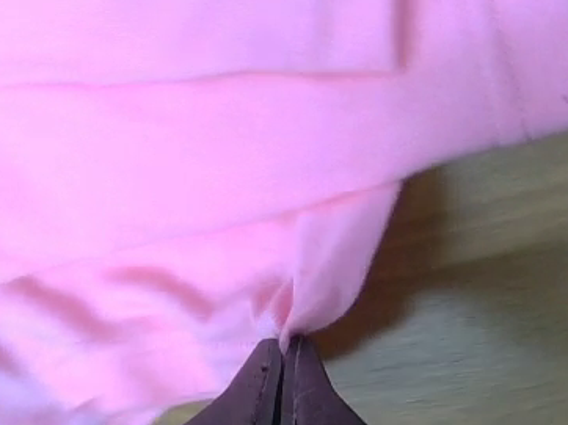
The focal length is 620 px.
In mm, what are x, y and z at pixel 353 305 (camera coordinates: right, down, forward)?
(21, 27, 181)

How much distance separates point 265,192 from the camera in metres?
0.163

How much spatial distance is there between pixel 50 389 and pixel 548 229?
176 mm

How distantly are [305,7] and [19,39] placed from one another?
0.084 meters

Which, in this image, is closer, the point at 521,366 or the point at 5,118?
the point at 521,366

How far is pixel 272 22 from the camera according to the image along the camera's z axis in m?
0.151

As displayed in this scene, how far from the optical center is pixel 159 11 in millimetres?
161

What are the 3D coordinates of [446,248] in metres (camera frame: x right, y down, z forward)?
(0.043, 0.010, 0.163)

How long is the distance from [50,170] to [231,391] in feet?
0.367

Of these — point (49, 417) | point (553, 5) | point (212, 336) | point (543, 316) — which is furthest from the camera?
point (49, 417)

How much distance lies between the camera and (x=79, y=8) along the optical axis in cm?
16.9

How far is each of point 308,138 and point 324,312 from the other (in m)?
0.046

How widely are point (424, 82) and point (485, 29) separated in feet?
0.056

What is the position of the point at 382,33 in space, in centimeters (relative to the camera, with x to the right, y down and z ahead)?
(2.2, -4.0, 14.2)

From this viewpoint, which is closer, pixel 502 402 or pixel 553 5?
pixel 553 5

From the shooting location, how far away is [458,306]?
0.165 m

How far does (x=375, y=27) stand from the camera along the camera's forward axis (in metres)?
0.142

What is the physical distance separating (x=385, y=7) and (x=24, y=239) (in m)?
0.133

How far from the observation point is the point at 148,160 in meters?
0.174

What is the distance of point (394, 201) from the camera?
0.156 metres

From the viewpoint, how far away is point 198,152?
16.7 cm

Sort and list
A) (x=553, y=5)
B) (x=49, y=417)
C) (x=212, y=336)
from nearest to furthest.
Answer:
(x=553, y=5), (x=212, y=336), (x=49, y=417)
